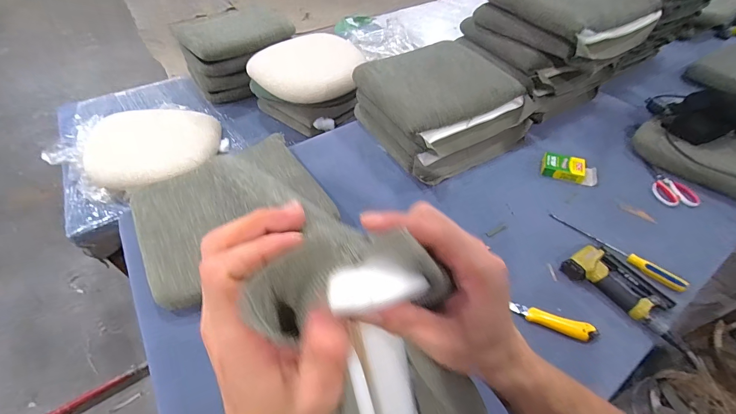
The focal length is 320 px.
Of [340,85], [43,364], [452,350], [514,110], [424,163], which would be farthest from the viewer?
[43,364]

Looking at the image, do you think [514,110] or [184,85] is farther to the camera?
[184,85]

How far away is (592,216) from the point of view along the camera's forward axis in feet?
3.549

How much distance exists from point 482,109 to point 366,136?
14.86 inches

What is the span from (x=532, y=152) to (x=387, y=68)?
1.824 feet

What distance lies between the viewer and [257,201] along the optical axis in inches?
32.59

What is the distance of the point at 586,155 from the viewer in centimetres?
108.5

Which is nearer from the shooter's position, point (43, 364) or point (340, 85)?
point (340, 85)

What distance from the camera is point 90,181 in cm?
108.6

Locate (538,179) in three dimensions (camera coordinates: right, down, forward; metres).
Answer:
(0.523, -0.083, 0.988)

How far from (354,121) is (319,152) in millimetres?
210

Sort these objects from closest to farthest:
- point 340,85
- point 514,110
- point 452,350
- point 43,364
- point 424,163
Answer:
point 452,350 → point 424,163 → point 514,110 → point 340,85 → point 43,364

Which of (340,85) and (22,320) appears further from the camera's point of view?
(22,320)

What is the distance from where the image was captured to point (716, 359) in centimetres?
112.5

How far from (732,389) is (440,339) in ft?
4.986

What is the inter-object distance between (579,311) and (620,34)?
0.983 metres

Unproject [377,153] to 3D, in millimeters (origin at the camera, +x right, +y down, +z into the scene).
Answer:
(30, -174, 1044)

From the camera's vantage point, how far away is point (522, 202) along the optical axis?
36.29 inches

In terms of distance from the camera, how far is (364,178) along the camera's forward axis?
0.980 metres

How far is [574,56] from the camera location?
0.998m

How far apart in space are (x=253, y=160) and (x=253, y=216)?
0.784 meters

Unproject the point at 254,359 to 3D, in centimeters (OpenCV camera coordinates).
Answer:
(-5.5, 7.4, 15.6)

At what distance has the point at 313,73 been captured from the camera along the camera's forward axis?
1.162 m
